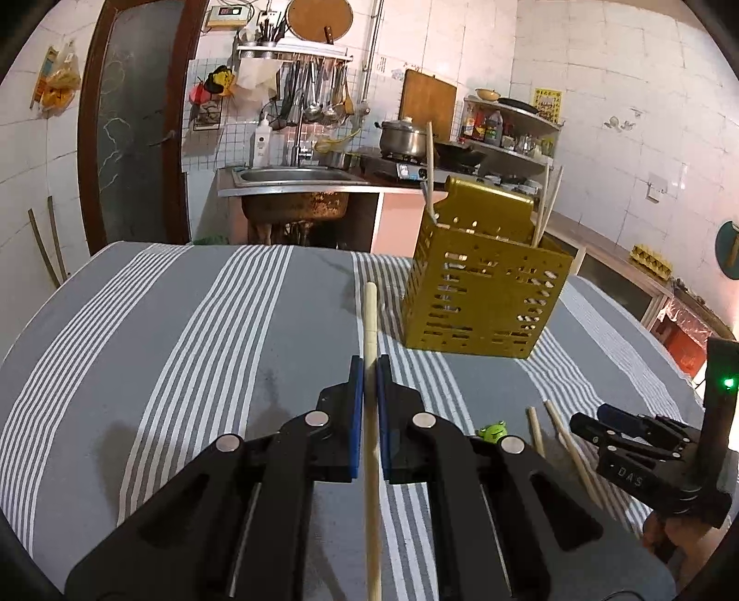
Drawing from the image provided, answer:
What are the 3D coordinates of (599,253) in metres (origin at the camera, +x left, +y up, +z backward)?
(-1.151, 0.204, -1.075)

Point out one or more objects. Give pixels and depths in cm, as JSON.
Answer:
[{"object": "yellow slotted utensil holder", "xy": [480, 296], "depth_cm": 25.3}, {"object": "sink", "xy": [295, 185], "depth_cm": 90.6}, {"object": "wooden chopstick", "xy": [371, 323], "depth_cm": 14.1}]

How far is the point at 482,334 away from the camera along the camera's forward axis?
0.904 ft

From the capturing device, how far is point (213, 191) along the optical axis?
124.8 cm

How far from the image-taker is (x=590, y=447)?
180 mm

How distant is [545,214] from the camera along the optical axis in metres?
0.27

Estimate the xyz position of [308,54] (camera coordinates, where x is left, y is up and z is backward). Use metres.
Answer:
(0.303, 1.194, -1.026)

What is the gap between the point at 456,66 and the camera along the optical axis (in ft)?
4.75

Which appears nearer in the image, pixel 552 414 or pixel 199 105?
pixel 552 414

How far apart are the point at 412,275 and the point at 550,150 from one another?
2.09 m

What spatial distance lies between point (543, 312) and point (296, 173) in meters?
1.17

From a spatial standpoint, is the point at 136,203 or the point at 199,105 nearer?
the point at 199,105

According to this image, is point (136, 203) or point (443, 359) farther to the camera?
point (136, 203)

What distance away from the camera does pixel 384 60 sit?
4.105ft

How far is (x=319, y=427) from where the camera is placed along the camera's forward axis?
0.07 meters

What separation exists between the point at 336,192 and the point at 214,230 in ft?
2.64

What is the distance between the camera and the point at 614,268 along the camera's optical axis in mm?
1004

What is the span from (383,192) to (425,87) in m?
1.02
